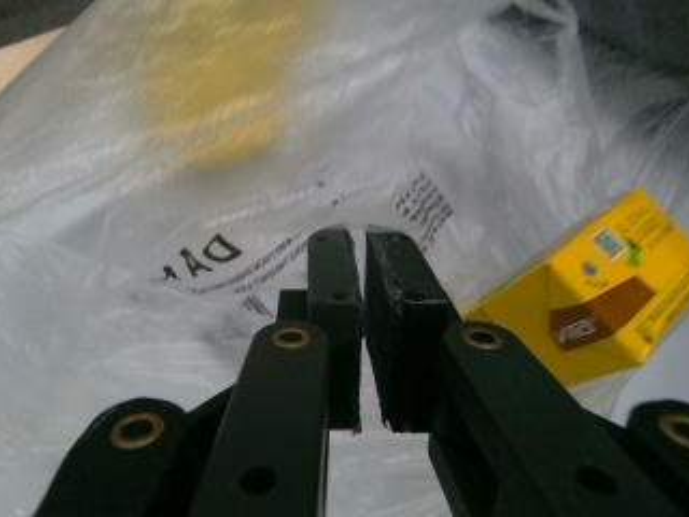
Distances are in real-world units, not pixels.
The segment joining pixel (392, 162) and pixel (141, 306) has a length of 167 mm.
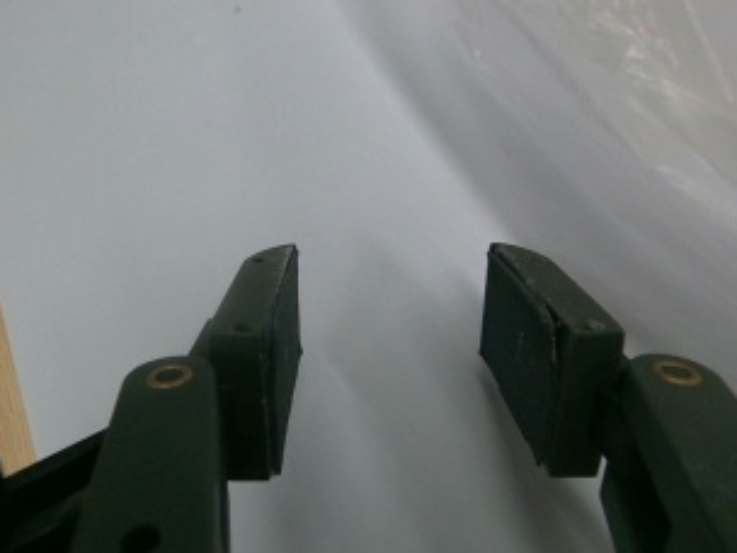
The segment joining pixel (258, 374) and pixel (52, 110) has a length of 161 mm.
